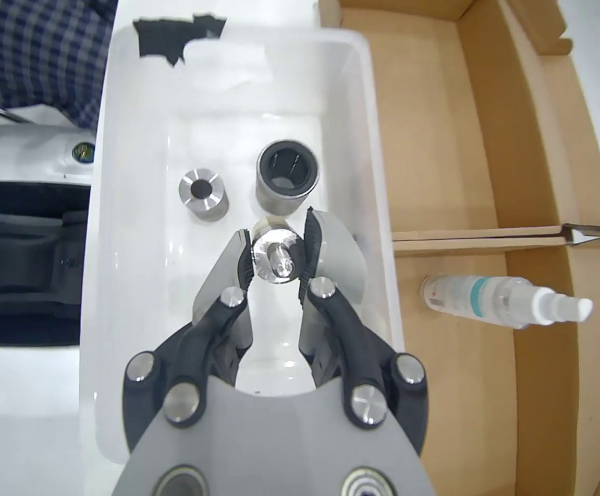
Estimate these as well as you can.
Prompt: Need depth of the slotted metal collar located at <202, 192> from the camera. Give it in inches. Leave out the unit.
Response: 8.0

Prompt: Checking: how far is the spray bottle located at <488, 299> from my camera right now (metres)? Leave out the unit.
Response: 0.196

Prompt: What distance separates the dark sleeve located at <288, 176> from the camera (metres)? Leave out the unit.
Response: 0.228

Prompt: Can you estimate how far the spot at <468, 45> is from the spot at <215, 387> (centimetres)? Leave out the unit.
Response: 45.7

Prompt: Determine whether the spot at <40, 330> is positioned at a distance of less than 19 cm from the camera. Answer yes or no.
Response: no

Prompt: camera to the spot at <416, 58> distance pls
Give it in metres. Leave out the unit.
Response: 0.297

